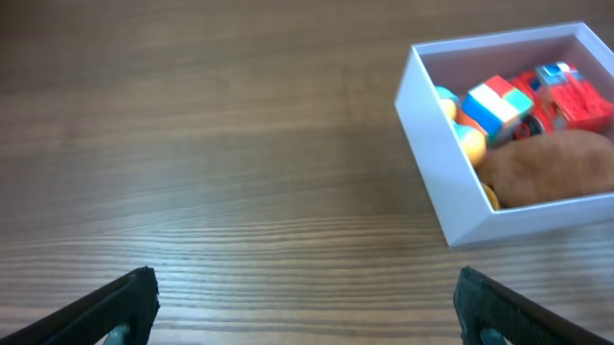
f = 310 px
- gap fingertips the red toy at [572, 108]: 13.7 in
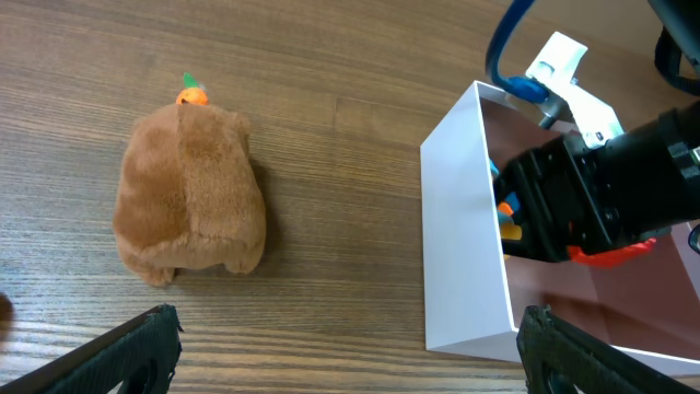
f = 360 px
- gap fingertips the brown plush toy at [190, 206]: 4.5 in
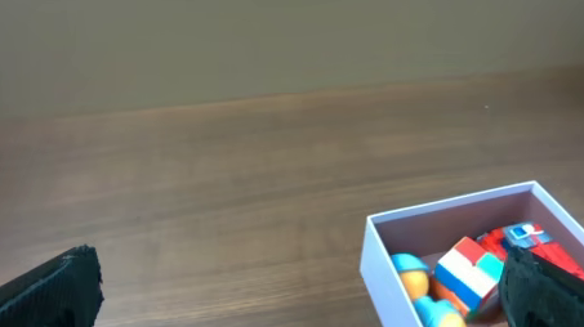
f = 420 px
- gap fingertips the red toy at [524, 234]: 15.0 in
